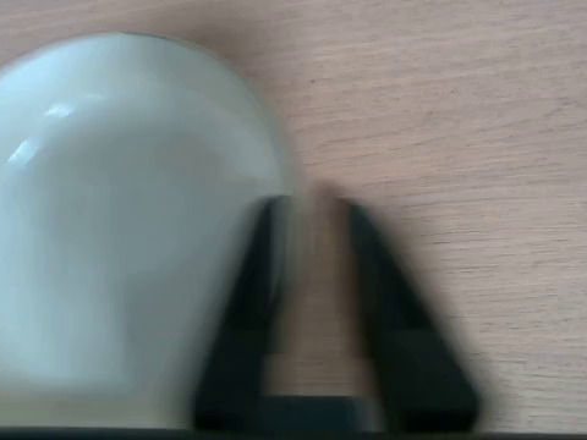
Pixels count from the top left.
Query: What distance separates point column 466, row 320 from the camera? [inches]
Result: 4.9 inches.
Query: Report the point-to-point distance between point column 37, row 333 and the small shallow cream dish at pixel column 75, row 220. [inches]
Result: 1.8 inches.
Query: What depth would a depth sensor at the camera report for the small shallow cream dish at pixel column 75, row 220? [inches]
Result: 6.3 inches.
